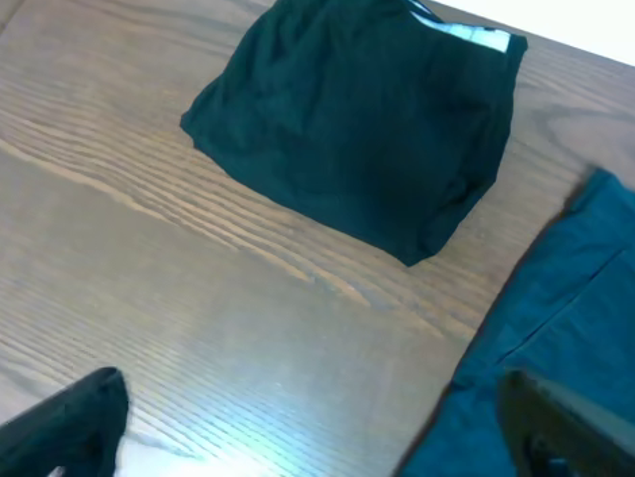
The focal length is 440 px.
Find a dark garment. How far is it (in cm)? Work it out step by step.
Position in the image: (351, 118)
Edge pixels: (240, 44), (498, 166)
Size in pixels = sqrt((498 - 240)^2 + (166 - 44)^2) = 285 px
True size ≈ 28.2 cm
Depth = focal length * true size / size in pixels = 440 * 28.2 / 285 = 43.5 cm
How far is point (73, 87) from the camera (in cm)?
48.8
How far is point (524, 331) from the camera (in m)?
0.401
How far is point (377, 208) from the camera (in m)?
0.400
